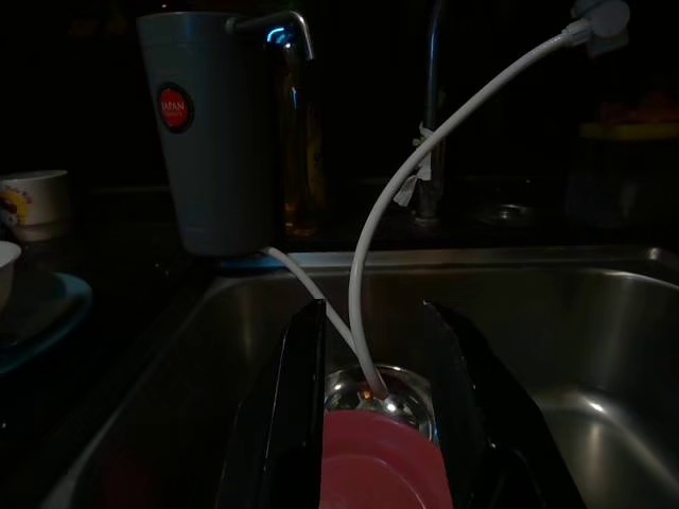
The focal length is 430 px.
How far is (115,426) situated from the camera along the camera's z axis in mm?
270

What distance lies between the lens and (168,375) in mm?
344

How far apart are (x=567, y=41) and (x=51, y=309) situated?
0.496 m

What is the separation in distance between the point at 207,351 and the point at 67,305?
13.5cm

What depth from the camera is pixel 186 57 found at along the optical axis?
1.335 ft

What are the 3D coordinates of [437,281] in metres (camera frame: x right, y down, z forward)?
(0.111, 0.038, 0.481)

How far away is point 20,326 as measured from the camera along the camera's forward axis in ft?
1.011

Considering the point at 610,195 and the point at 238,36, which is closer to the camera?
the point at 238,36

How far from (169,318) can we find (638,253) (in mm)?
501

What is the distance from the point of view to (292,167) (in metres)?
0.504

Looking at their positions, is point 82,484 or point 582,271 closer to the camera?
point 82,484

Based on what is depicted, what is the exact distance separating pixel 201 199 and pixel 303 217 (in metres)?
0.126

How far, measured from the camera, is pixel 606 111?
1.719 ft

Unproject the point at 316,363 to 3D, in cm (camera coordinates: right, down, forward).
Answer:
(-0.4, 2.2, 8.1)

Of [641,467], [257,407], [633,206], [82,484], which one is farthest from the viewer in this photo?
[633,206]

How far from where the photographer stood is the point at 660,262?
46.2cm

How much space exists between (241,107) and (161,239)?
0.662ft

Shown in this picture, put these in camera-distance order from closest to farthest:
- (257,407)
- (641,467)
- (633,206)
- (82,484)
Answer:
(257,407) < (82,484) < (641,467) < (633,206)

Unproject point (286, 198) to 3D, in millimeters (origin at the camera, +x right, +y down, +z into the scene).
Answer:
(-64, -60, 513)

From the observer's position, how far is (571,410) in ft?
1.567

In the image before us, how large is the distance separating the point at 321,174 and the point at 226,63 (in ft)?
0.544

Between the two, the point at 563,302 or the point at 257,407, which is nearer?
the point at 257,407

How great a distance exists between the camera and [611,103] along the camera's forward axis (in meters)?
0.533
